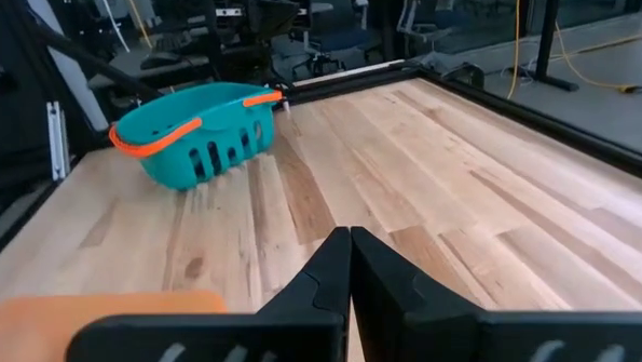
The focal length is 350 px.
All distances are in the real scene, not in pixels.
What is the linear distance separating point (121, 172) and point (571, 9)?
548.5cm

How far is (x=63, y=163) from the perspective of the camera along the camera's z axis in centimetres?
61.5

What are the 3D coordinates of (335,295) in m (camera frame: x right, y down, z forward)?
(0.003, 0.021, 0.063)

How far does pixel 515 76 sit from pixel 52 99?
3385mm

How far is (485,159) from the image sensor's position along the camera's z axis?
45.4 cm

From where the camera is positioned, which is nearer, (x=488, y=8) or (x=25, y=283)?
(x=25, y=283)

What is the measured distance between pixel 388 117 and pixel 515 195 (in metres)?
0.286

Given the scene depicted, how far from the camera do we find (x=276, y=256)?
1.159 ft

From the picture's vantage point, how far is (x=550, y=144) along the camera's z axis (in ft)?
1.511

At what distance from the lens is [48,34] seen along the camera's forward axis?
0.594m

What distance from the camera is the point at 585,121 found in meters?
2.285

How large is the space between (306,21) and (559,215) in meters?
0.474

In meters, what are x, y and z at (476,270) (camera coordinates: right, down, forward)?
(0.134, 0.077, 0.302)

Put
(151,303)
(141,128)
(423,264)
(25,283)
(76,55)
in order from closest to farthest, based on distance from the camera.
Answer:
(151,303), (423,264), (25,283), (141,128), (76,55)

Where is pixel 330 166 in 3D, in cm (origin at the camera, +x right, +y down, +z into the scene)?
(1.4, -2.0, 49.6)

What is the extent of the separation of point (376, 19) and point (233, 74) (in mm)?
2975

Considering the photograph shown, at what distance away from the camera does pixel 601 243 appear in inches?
12.10

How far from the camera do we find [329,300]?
2.42 inches

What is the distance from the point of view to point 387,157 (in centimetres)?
49.7

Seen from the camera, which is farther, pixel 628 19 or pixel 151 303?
pixel 628 19

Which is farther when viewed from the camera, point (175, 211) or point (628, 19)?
point (628, 19)

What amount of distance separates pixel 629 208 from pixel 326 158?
1.147 feet

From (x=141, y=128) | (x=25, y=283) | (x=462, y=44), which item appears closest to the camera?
(x=25, y=283)
